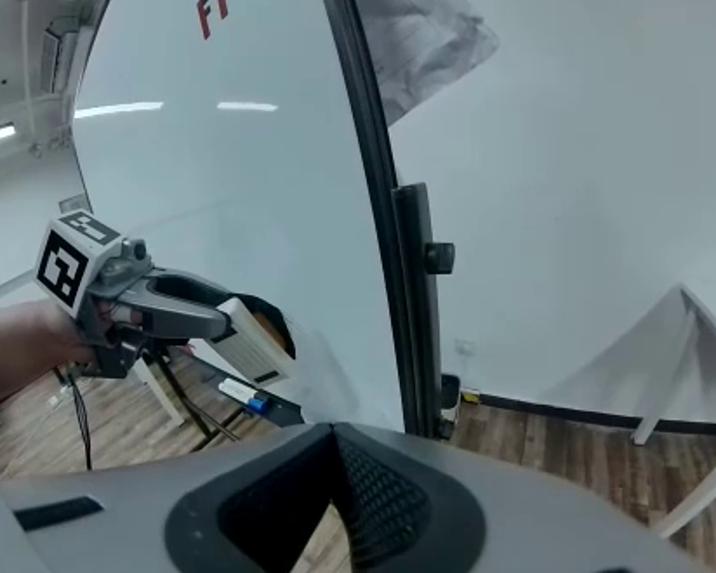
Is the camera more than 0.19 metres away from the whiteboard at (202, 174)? Yes
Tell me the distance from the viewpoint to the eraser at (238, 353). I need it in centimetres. 24.4 centimetres
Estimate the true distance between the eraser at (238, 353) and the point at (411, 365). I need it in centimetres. 17.5 centimetres
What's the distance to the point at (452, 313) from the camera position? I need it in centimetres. 118.3 centimetres
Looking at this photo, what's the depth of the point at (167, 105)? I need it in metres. 0.271 metres
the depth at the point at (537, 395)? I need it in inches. 44.3 inches
